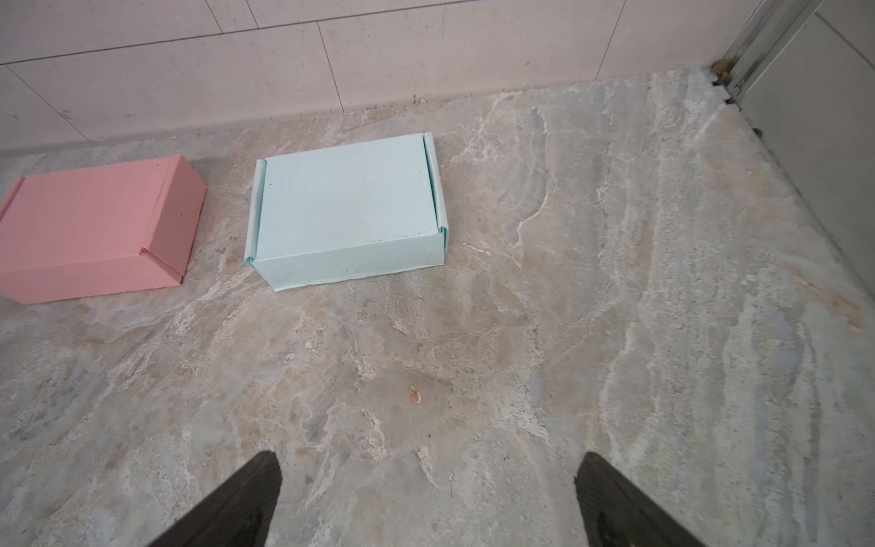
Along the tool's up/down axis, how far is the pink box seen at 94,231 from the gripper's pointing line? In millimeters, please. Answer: 17 up
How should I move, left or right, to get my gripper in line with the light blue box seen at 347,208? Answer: left
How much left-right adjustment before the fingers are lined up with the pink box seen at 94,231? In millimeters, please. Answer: 270 left
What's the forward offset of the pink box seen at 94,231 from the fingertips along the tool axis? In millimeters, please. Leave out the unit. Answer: 193
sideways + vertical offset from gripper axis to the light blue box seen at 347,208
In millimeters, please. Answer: 58 left, 33 up
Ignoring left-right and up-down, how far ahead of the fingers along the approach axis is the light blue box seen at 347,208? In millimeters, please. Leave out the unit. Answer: 193
